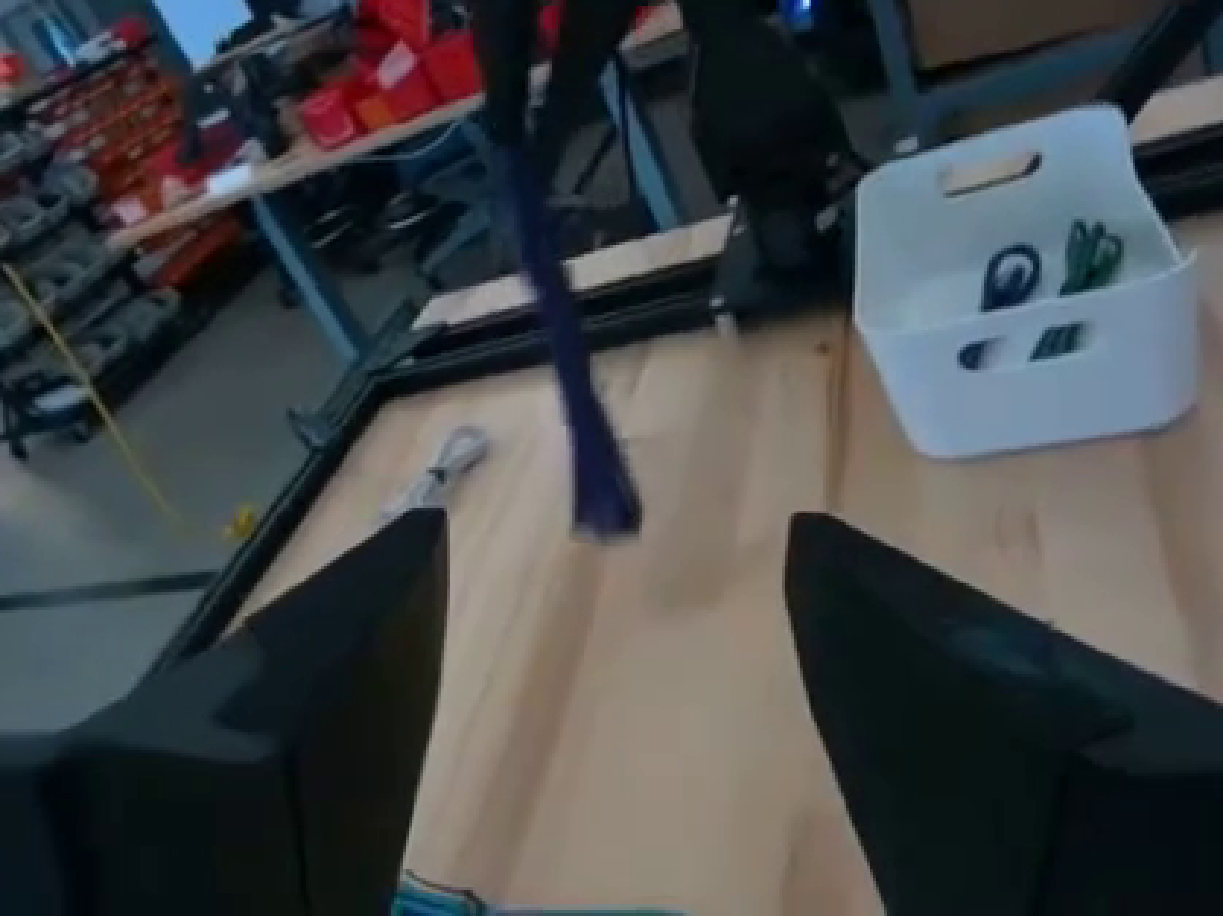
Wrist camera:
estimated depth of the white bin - 22 in.
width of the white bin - 6 in.
